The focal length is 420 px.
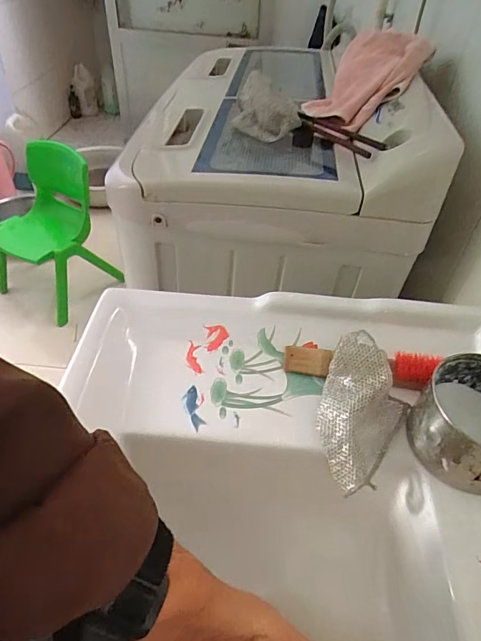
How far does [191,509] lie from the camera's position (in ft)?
1.321

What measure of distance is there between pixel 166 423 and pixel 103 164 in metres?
2.623

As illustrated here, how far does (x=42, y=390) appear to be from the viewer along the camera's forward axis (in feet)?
0.787

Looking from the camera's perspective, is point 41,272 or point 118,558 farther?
point 41,272

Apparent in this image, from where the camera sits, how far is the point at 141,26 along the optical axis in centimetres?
223.6

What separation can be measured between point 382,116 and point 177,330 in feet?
1.386

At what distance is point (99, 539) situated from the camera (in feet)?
0.742

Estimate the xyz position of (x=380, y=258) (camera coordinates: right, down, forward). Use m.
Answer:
(0.185, -0.082, 0.556)

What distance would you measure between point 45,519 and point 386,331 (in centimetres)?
38.4

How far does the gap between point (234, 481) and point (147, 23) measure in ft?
8.146

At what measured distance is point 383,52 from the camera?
0.640 m

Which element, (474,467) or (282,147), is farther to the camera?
(282,147)

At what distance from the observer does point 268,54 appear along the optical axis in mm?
1031

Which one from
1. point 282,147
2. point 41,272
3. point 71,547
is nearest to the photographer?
point 71,547

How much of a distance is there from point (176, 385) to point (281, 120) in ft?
1.311

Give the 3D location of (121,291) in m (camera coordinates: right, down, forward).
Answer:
(-0.143, -0.035, 0.507)

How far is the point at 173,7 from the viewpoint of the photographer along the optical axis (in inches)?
82.32

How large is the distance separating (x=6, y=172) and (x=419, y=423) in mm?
2454

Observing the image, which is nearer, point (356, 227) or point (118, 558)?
point (118, 558)

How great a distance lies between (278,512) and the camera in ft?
1.320

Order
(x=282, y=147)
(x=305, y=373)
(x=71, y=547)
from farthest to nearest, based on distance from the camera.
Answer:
(x=282, y=147) > (x=305, y=373) > (x=71, y=547)

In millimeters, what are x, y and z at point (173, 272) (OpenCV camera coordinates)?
(-103, -73, 648)

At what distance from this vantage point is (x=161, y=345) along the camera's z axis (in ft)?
1.535
